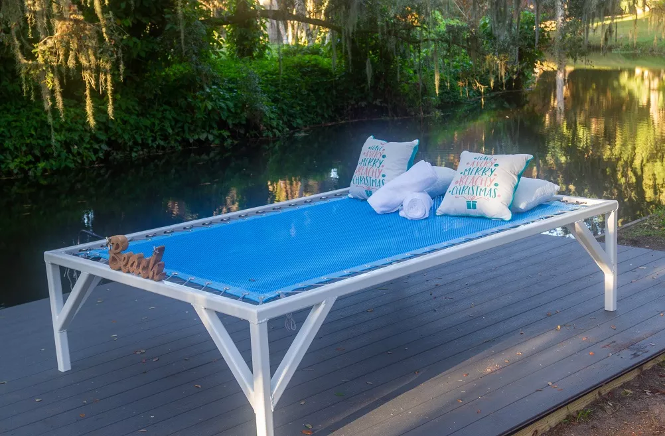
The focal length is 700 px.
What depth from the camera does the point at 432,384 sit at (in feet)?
8.92

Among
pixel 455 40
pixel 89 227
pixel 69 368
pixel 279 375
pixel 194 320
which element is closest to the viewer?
pixel 279 375

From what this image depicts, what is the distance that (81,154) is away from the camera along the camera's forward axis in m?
9.66

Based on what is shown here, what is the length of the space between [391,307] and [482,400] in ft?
3.65

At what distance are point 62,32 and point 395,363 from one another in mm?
4612

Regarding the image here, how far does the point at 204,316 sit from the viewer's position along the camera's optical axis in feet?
7.45

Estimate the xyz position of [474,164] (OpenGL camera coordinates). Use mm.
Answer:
(720, 273, -3553)

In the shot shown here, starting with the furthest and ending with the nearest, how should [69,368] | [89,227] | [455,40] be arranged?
[455,40] > [89,227] > [69,368]

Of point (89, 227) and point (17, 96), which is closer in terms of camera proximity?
point (89, 227)

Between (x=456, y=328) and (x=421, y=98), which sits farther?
(x=421, y=98)

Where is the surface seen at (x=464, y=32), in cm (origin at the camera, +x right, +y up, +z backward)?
(213, 300, -1132)

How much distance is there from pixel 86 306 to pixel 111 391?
3.64ft

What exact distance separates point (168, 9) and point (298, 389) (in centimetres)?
799

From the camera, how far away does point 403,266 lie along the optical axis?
2.55 meters

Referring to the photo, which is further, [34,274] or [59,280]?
[34,274]

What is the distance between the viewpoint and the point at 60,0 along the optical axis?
18.4ft

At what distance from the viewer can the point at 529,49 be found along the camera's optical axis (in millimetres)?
14445

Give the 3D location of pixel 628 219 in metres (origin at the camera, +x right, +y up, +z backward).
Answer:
(2.45, -0.02, -5.80)

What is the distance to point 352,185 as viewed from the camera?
13.6 ft

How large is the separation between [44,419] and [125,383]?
35 centimetres

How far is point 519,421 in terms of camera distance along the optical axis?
2.38 metres

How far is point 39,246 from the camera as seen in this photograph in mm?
5891

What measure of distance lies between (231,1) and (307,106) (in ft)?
10.0
